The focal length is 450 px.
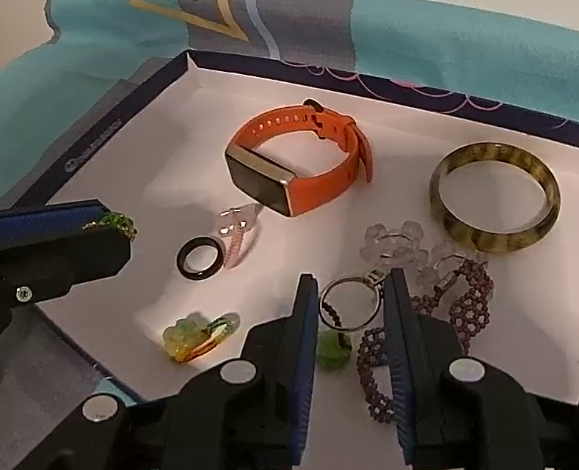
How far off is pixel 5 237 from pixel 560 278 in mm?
205

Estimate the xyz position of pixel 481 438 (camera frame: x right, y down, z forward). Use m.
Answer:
(0.030, 0.034, 0.064)

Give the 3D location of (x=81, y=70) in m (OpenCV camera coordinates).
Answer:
(-0.204, -0.148, 0.376)

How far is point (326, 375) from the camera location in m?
0.16

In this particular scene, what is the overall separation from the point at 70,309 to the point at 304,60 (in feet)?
0.76

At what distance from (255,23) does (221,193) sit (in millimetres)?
164

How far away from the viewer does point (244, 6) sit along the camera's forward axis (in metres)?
0.31

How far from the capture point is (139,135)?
10.38 inches

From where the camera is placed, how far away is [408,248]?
0.18 meters

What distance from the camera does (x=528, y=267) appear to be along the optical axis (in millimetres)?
168

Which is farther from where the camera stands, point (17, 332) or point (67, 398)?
point (17, 332)

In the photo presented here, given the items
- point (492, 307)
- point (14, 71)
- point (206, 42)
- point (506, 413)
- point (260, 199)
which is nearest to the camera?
point (506, 413)

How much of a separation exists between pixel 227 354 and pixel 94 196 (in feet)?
0.41

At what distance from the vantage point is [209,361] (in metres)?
0.17

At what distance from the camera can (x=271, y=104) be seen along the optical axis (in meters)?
0.27

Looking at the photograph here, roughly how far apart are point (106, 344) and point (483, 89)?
25.1cm

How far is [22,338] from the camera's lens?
7.82 inches

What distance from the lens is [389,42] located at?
262 mm

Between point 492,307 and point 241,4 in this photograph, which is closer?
point 492,307

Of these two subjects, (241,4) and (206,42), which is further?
(206,42)

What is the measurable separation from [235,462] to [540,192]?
0.18 meters

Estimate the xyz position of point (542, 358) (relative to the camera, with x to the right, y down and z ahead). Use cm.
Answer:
(9.2, 4.9, 14.5)

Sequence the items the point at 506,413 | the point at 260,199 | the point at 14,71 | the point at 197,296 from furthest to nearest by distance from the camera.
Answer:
the point at 14,71, the point at 260,199, the point at 197,296, the point at 506,413
